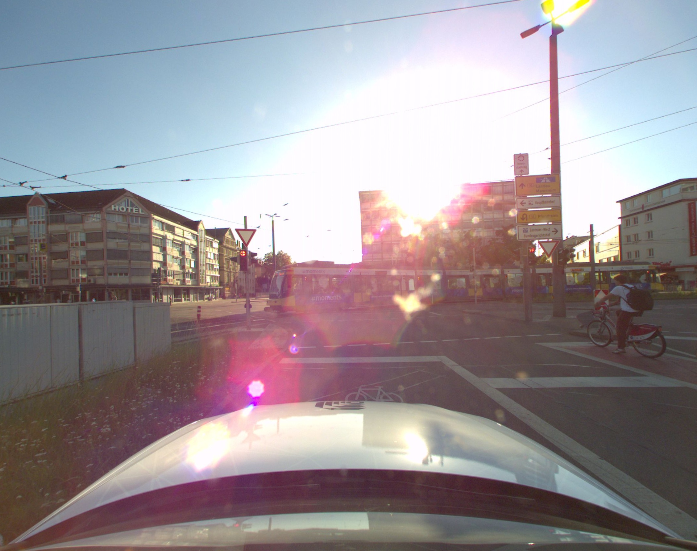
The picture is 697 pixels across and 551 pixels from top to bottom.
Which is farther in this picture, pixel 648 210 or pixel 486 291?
pixel 648 210

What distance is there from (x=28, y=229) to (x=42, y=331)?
224ft

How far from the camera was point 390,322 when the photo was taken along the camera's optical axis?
13.4 metres

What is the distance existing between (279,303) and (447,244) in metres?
43.3

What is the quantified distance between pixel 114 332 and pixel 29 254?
67.0 m

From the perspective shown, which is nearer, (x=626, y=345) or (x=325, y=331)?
(x=626, y=345)

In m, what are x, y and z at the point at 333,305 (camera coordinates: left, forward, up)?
(0.99, 20.05, -2.01)

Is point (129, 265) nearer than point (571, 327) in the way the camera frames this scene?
No

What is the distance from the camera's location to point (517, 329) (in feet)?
34.6

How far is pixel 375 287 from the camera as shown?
22656 mm

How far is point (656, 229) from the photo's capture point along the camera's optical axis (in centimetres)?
4949

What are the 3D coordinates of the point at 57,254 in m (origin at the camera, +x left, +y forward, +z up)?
(49.20, 48.62, 3.43)

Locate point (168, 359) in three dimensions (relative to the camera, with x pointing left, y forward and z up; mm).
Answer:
(2914, 4665, -1339)

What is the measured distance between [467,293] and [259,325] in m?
20.9

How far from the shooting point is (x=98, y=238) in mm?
48264

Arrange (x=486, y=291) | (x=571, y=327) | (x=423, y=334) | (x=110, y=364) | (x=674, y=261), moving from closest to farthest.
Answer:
(x=110, y=364)
(x=423, y=334)
(x=571, y=327)
(x=486, y=291)
(x=674, y=261)

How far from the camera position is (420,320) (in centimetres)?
1425

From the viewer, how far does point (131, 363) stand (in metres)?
4.21

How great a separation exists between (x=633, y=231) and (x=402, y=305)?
2083 inches

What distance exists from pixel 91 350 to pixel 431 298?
24719 millimetres

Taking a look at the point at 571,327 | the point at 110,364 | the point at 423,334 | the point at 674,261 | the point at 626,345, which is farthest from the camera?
the point at 674,261

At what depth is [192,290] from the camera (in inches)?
2651

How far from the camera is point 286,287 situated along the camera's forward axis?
1849cm
